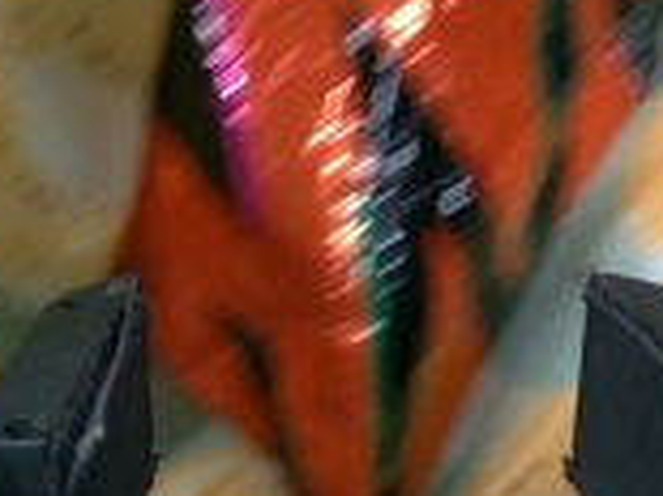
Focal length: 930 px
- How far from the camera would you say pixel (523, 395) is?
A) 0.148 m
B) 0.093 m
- A
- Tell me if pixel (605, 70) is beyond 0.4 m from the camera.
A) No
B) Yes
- A
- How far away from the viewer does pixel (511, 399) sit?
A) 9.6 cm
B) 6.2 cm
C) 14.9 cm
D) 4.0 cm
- C
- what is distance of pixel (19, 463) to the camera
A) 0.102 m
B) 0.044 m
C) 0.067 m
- C
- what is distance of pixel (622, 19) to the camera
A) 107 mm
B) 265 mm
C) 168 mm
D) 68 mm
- C
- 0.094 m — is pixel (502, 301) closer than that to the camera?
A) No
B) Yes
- A
